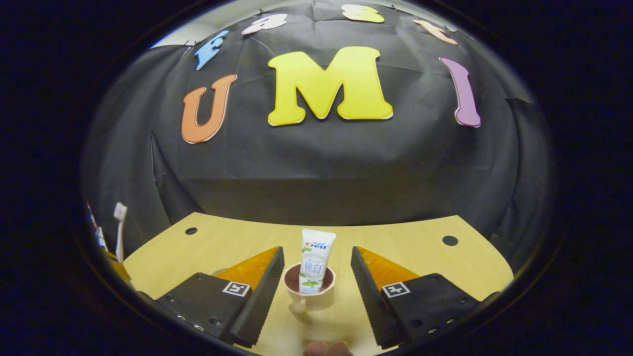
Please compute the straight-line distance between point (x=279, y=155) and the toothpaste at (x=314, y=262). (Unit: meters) 0.343 meters
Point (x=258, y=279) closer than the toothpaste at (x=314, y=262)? Yes
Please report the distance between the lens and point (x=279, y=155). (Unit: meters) 0.444 meters
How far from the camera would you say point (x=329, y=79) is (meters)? 0.359 meters
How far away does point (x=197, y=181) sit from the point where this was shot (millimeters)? 509 millimeters
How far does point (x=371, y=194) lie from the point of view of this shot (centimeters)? 44.8 centimeters
